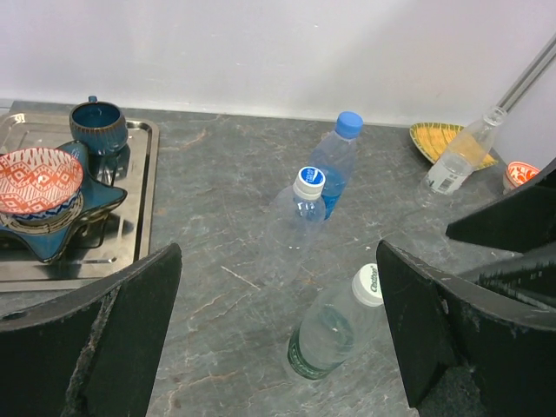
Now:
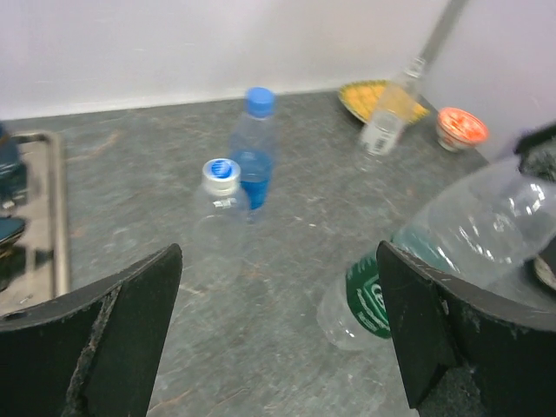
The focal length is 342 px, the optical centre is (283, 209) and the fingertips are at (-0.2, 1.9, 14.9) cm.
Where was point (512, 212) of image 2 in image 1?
out of view
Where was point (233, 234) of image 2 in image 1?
[295, 241]
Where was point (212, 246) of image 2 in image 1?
[275, 247]
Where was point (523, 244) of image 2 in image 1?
out of view
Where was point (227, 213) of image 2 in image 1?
[299, 219]
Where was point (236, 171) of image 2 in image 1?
[324, 180]
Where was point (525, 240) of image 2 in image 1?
out of view
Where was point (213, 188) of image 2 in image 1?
[301, 191]
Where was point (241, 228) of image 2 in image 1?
[303, 237]
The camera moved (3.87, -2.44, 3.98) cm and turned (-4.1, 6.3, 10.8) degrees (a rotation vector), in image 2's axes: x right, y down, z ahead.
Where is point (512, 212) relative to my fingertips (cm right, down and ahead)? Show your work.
Same point in image 1: out of view, so can't triangulate
Estimated depth ~ 18.7 cm
Right of the camera ~ 12.7 cm
Down from the camera ~ 0.2 cm
From the fingertips = (right, down, depth) - fingertips = (12.7, 0.2, 18.7) - (-0.2, 1.9, 14.9) = (12.9, -1.7, 3.8) cm
Between the fingers? no
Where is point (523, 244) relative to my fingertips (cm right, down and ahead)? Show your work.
Same point in image 1: out of view, so can't triangulate
Estimated depth ~ 18.9 cm
Right of the camera ~ 13.5 cm
Down from the camera ~ 2.0 cm
From the fingertips = (right, down, depth) - fingertips = (13.5, 2.0, 18.9) - (-0.2, 1.9, 14.9) = (13.7, 0.1, 4.0) cm
Between the fingers? no
